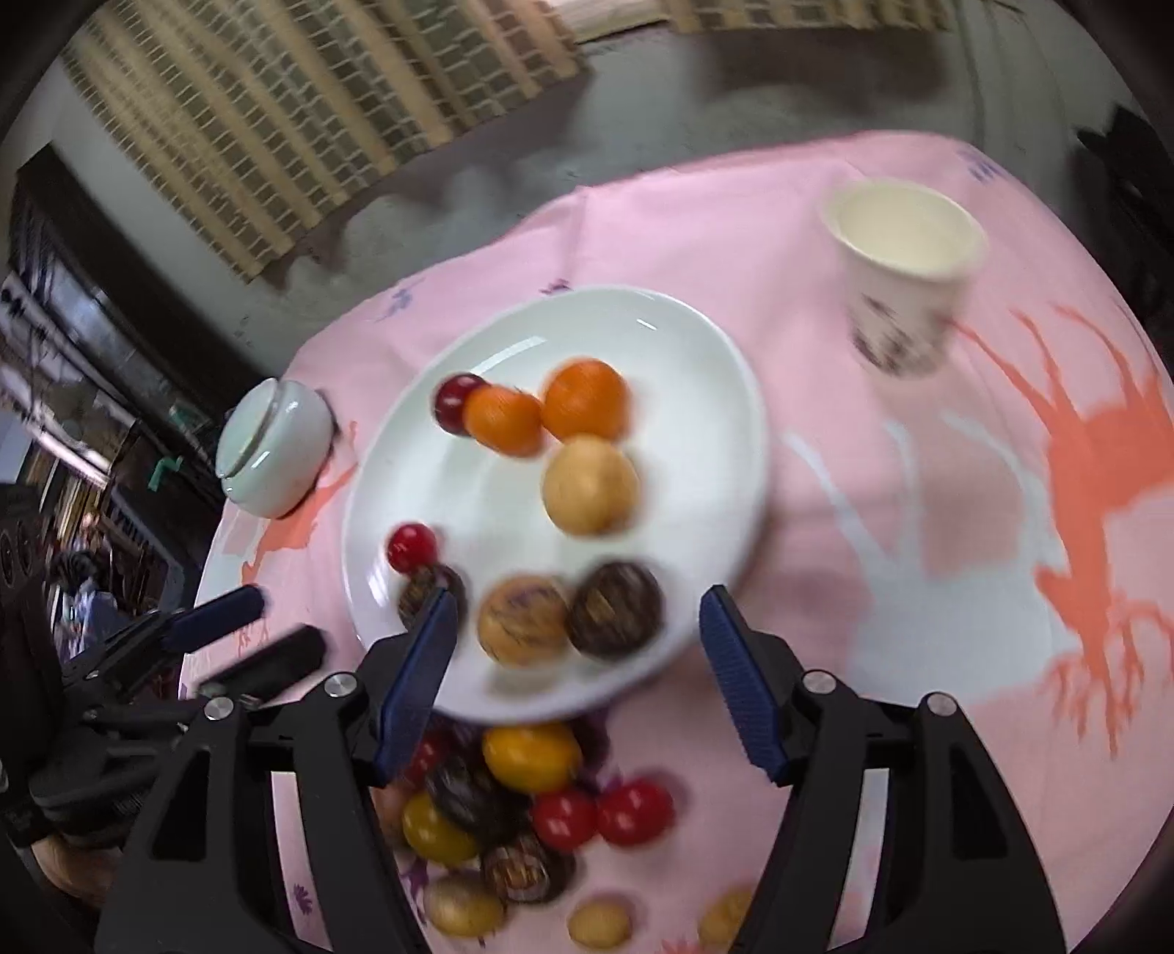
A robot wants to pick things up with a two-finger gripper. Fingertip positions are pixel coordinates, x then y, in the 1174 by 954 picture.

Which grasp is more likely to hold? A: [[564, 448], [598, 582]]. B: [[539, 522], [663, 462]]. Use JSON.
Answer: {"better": "B", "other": "blocked"}

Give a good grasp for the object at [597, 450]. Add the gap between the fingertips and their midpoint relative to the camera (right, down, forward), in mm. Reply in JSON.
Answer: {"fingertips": [[551, 550], [647, 451]], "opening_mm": 67, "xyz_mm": [8, 10, 217]}

